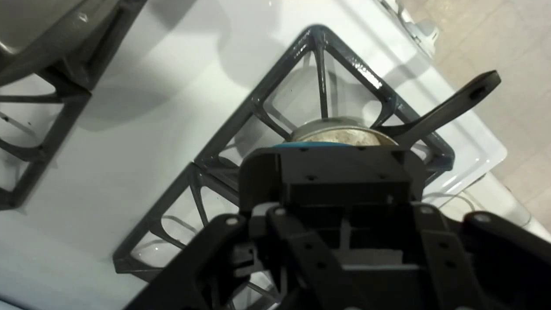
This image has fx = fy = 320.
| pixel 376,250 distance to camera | 13.4 cm |
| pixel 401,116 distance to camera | 38.9 cm |
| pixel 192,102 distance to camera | 39.2 cm |
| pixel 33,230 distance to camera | 48.1 cm |
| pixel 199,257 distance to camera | 9.8 cm |
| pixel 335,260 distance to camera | 9.0 cm |
